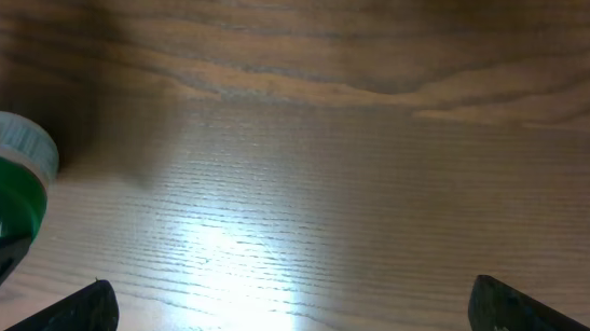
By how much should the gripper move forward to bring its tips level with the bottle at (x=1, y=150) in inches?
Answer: Roughly 5.0 inches ahead of the tips.
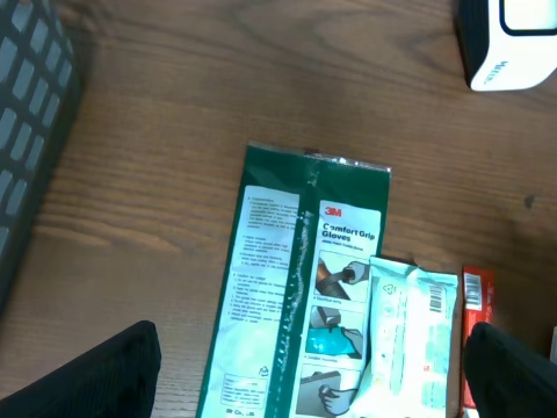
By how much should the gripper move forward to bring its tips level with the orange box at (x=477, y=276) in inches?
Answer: Roughly 8.7 inches ahead of the tips.
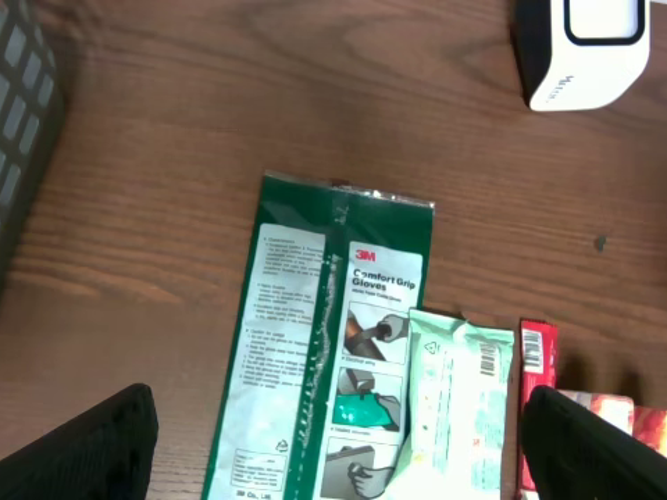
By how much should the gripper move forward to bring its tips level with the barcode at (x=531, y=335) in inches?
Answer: Roughly 8.6 inches ahead of the tips.
